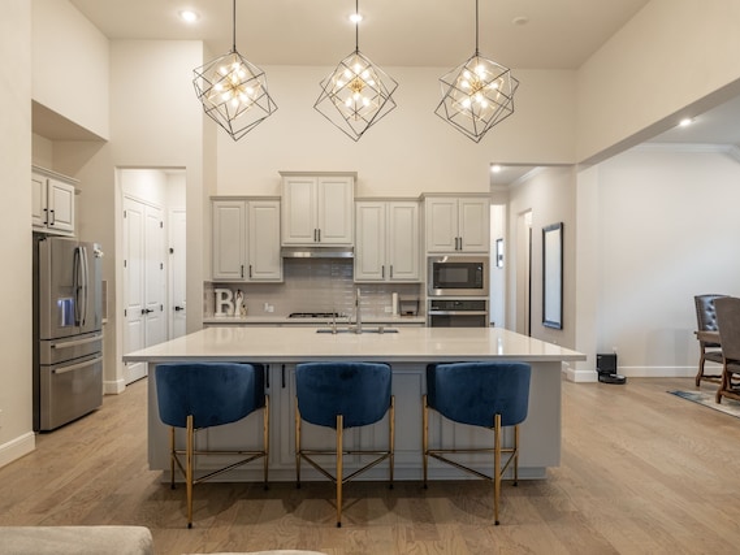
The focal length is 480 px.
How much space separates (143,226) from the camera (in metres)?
6.16

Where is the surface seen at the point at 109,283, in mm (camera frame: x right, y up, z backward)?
(-2788, -70, -5191)

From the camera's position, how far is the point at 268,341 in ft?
10.2

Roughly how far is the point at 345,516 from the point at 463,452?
0.80 m

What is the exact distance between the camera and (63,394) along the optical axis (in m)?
4.10

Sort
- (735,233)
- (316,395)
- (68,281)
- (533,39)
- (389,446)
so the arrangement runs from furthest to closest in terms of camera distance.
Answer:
(735,233) → (533,39) → (68,281) → (389,446) → (316,395)

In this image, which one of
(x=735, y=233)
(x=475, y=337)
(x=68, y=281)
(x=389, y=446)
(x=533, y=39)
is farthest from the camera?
(x=735, y=233)

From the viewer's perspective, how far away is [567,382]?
5924 millimetres

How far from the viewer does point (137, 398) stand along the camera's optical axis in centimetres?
510

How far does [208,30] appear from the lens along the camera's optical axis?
5.01 meters

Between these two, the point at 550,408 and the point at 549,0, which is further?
the point at 549,0

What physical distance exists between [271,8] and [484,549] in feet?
15.5

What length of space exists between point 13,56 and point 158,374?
266 centimetres

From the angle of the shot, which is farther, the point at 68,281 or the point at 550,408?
the point at 68,281

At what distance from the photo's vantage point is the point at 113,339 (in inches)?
205

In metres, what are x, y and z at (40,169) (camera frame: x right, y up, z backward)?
(-2.74, 0.90, -4.03)

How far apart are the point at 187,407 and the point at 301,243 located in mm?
3086

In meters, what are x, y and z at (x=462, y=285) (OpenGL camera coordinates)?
(1.03, -0.09, -5.36)

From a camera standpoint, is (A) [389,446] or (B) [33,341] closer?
(A) [389,446]

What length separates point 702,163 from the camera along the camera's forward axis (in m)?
6.31

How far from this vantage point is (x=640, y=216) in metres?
6.30

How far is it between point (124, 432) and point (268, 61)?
4.27m

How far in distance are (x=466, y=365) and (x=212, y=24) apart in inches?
173
